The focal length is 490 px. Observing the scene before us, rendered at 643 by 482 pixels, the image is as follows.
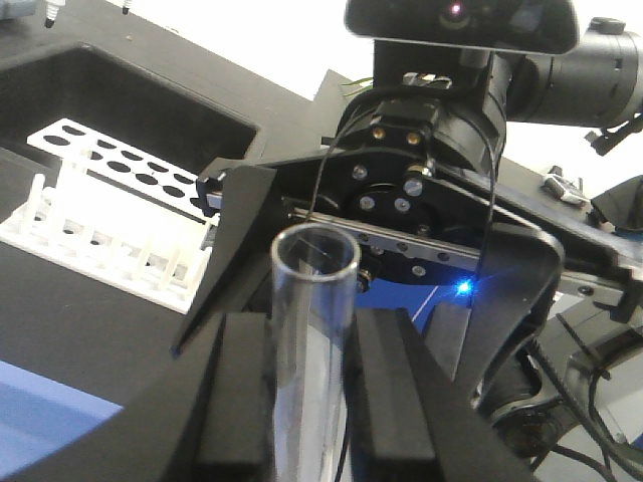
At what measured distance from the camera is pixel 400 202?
17.8 cm

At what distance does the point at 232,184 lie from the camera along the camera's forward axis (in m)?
0.18

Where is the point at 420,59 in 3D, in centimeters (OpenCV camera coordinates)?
(4.7, -6.9, 21.0)

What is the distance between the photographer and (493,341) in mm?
137

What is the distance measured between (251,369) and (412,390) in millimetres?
29

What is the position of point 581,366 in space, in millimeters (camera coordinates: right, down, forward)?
(218, 115, 400)

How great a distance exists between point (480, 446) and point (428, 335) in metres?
0.08

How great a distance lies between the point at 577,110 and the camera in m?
0.30

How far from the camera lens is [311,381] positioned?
10.8cm

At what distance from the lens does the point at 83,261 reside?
19.07 inches

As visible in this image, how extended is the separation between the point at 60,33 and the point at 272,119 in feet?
1.48

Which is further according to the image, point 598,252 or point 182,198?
point 182,198

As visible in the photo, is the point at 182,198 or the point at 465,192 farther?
the point at 182,198

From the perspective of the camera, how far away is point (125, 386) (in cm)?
40.0

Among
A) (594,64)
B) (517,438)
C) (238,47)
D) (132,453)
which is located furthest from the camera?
(238,47)

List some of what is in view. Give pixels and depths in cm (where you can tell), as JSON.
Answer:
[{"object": "white rack", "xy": [110, 206], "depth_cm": 47.3}, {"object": "clear glass test tube", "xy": [313, 300]}]

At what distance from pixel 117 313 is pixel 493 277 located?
392 millimetres

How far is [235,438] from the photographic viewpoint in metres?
0.08
